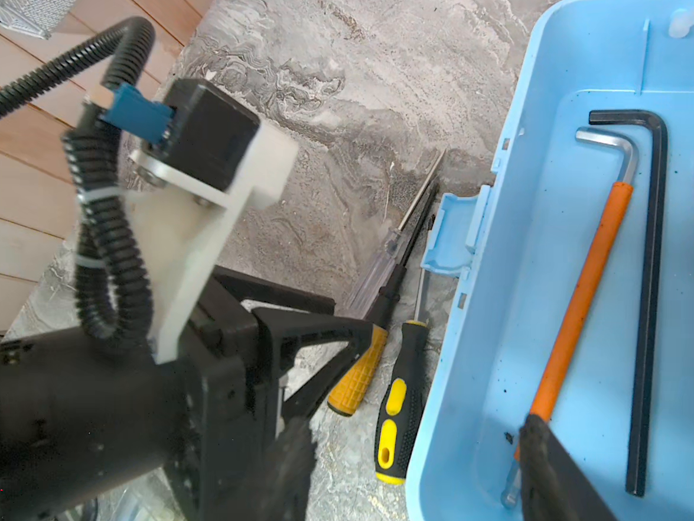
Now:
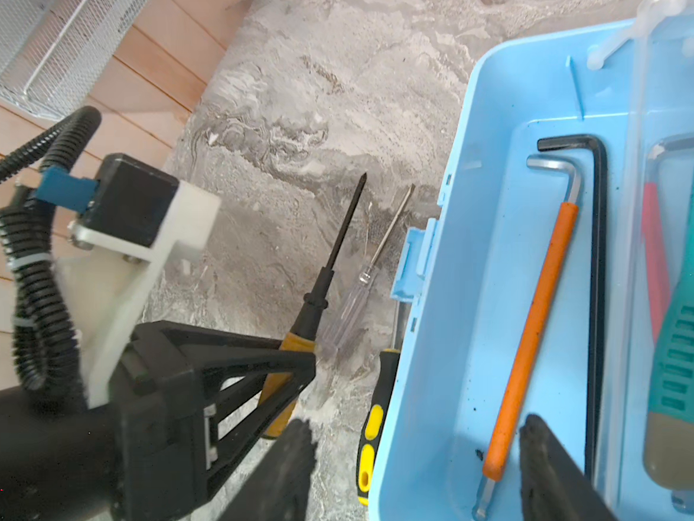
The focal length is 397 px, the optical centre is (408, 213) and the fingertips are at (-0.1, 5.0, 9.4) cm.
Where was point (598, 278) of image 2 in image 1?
[652, 267]
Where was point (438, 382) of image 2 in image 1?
[474, 361]
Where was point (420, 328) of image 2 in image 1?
[470, 304]
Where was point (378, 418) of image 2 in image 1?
[401, 393]
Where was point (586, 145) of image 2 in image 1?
[644, 122]
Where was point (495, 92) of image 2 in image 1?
[554, 53]
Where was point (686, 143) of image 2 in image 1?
out of view
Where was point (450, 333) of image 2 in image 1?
[492, 311]
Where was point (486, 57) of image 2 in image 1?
[551, 12]
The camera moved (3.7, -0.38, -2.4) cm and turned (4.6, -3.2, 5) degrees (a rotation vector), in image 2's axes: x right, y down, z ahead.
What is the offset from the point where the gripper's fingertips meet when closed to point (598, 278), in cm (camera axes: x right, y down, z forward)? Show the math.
Match in image 1: (652, 267)
Lens distortion: small
Without the rotation = (652, 267) rotated by (-4.6, 3.2, -5) degrees = (692, 279)
Disparity in x = 692 − 598 = 94 px
Pixels from centre = 692 − 408 = 284 px
Depth = (focal length × move right − pixels from centre × move ahead) ÷ disparity = (397 × 3.7 − 284 × (-2.4)) ÷ 94 = (1468.9 − (-681.6)) ÷ 94 = 2150.5 ÷ 94 = 22.9 cm
Right of the camera ≈ 11.0 cm
Down from the camera ≈ 3.6 cm
Offset = (right, down, depth) − fingertips = (11.0, 3.6, 22.9) − (-0.1, 5.0, 9.4) = (11.1, -1.4, 13.5) cm
Would closing now pinch that exact spot? no
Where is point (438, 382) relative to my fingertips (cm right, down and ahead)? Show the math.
Match in image 1: (474, 361)
Lens distortion: small
Without the rotation = (474, 361) rotated by (-4.6, 3.2, -5) degrees = (514, 393)
Disparity in x = 514 − 438 = 76 px
Pixels from centre = 514 − 408 = 106 px
Depth = (focal length × move right − pixels from centre × move ahead) ÷ disparity = (397 × 3.7 − 106 × (-2.4)) ÷ 76 = (1468.9 − (-254.4)) ÷ 76 = 1723.3 ÷ 76 = 22.7 cm
Right of the camera ≈ 1.7 cm
Down from the camera ≈ 9.1 cm
Offset = (right, down, depth) − fingertips = (1.7, 9.1, 22.7) − (-0.1, 5.0, 9.4) = (1.8, 4.1, 13.3) cm
Would closing now pinch that exact spot? no
